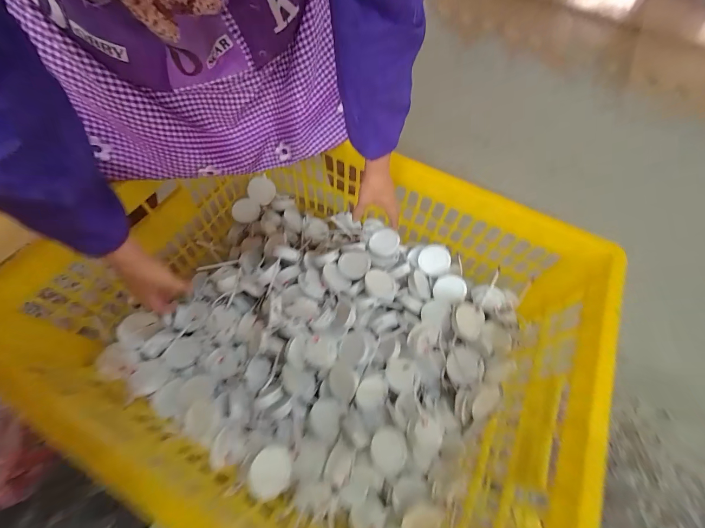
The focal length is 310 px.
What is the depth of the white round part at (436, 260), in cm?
72.9
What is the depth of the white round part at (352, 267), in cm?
70.9
